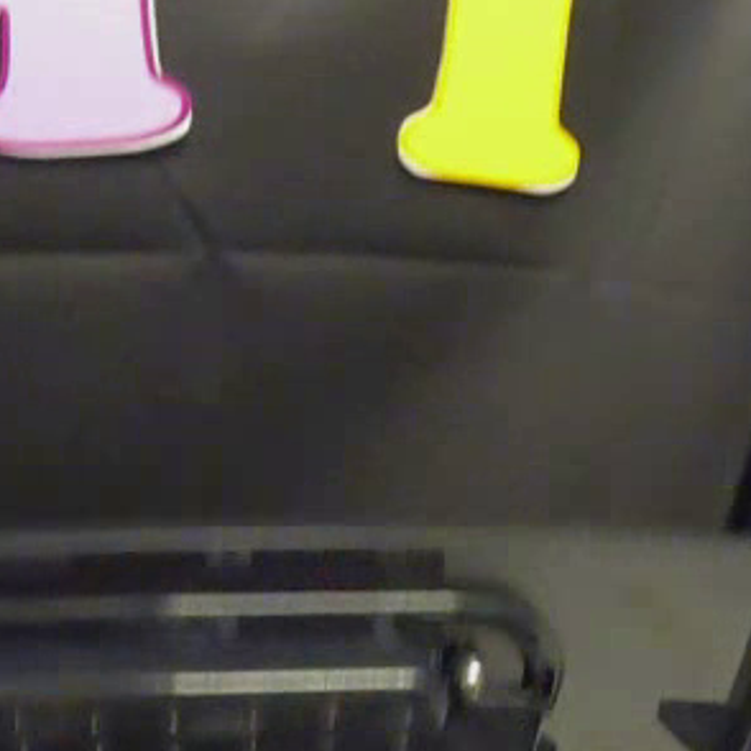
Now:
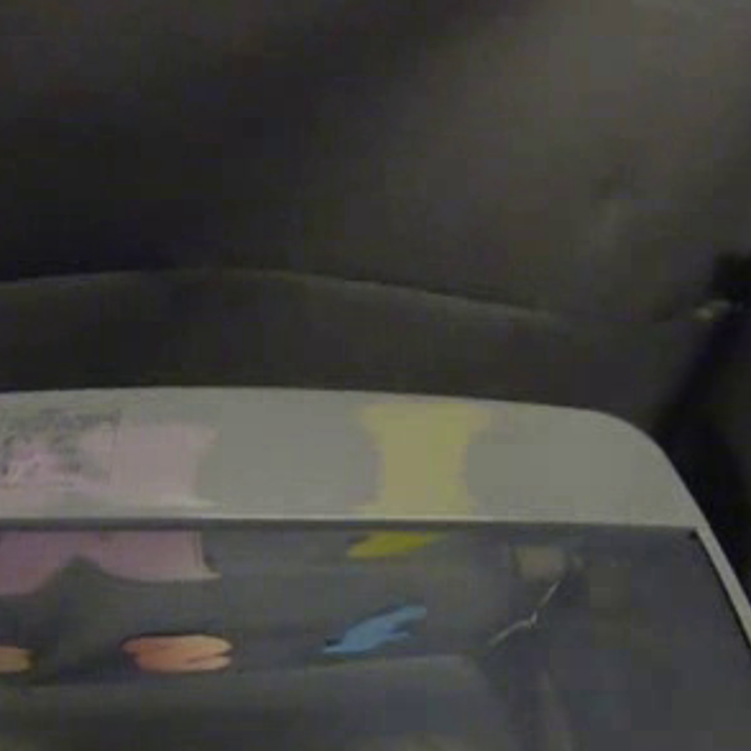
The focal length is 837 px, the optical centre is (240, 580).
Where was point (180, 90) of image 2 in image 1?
[164, 446]
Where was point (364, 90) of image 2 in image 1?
[339, 436]
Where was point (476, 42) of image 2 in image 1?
[446, 375]
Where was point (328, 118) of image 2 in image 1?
[306, 467]
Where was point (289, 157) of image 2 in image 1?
[271, 507]
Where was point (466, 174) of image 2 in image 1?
[439, 509]
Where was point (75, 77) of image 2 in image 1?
[64, 433]
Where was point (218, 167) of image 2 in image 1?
[203, 520]
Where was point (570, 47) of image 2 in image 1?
[538, 367]
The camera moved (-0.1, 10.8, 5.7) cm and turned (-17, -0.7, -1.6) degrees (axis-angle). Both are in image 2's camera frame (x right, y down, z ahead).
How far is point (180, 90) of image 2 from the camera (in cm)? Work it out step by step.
Match in image 1: (164, 446)
Lens distortion: too large to triangulate
Estimated depth ≈ 50.1 cm
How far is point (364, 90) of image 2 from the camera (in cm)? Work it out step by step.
Match in image 1: (339, 436)
Lens distortion: too large to triangulate
Estimated depth ≈ 51.2 cm
